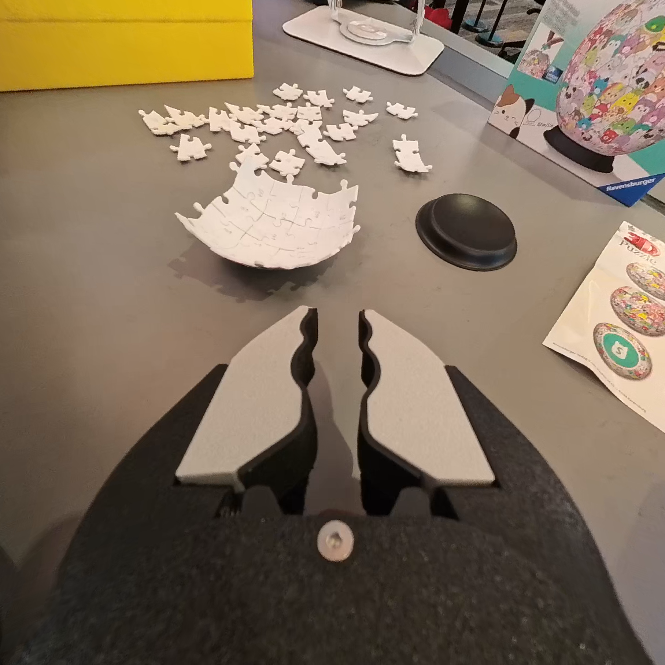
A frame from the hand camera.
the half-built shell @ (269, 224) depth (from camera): 0.23 m
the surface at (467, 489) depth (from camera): 0.06 m
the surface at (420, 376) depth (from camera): 0.09 m
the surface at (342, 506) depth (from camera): 0.15 m
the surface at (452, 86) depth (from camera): 0.42 m
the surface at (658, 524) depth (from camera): 0.15 m
